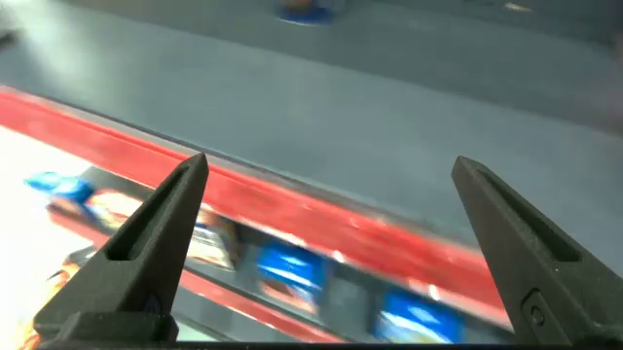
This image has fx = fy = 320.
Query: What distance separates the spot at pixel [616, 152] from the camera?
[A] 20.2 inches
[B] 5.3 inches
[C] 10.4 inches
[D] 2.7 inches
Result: C
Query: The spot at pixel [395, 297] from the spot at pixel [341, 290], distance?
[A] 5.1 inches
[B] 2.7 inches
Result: A
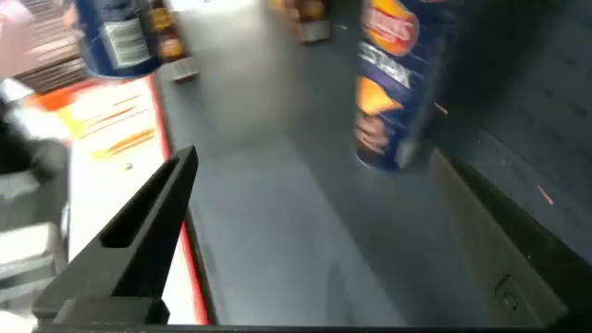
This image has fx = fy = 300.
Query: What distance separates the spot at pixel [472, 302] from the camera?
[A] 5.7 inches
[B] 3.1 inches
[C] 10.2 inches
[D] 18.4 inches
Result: C
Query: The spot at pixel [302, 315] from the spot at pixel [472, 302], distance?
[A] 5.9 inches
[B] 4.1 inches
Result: A
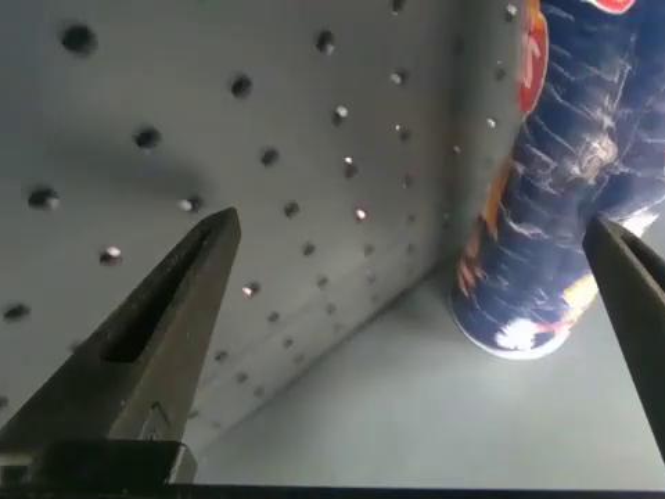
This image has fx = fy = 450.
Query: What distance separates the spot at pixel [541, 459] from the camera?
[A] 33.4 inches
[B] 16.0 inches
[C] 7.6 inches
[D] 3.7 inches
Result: C
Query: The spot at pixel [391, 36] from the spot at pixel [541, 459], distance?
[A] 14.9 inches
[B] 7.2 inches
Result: B
